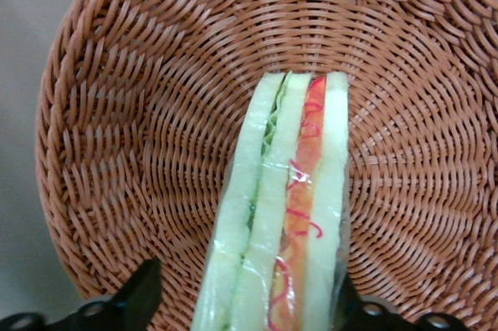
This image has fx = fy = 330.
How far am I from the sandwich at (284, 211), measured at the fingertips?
My estimate: 4.9 centimeters.
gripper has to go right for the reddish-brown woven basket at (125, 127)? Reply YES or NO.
NO.
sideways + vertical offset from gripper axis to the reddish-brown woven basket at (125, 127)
The gripper should go 7.8 centimeters to the left and 6.8 centimeters up.
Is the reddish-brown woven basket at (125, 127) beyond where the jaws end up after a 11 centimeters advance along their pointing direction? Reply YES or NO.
NO.
